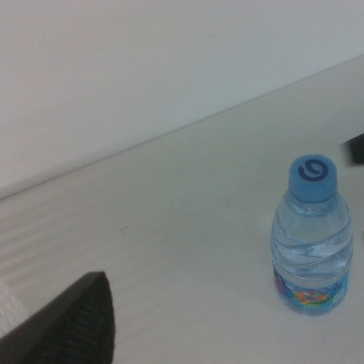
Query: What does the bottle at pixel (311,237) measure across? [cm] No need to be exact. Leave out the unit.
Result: 6
